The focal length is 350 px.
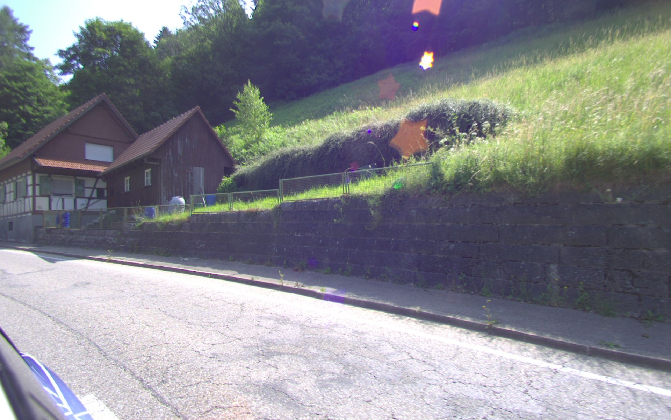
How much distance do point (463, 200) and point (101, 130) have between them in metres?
23.4

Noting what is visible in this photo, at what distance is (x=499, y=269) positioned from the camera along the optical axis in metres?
5.75

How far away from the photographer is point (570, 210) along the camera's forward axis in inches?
207

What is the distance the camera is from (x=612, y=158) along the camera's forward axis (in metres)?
5.04

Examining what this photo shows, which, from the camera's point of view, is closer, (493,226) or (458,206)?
(493,226)

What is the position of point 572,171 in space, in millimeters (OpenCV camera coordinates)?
(3726, -555, 5356)

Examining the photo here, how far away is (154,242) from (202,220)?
2579mm

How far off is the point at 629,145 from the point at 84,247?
729 inches

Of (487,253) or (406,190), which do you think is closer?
(487,253)

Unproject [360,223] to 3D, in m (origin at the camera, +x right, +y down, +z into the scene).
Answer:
(0.67, 0.31, 7.83)

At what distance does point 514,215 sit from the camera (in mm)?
5702

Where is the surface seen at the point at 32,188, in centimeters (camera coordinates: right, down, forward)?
(-1628, -105, 1906)

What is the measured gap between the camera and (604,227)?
494cm

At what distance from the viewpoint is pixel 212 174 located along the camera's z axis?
683 inches

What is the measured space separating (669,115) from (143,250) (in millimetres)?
14674

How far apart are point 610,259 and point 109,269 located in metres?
11.8

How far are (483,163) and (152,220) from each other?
12192mm

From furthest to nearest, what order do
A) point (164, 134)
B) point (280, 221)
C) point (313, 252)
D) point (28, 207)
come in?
1. point (28, 207)
2. point (164, 134)
3. point (280, 221)
4. point (313, 252)

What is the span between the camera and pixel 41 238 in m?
17.9

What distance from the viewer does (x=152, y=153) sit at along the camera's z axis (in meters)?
15.3

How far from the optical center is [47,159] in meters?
19.3

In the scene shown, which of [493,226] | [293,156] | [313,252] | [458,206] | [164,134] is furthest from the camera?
[164,134]

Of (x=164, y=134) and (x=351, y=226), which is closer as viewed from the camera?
(x=351, y=226)
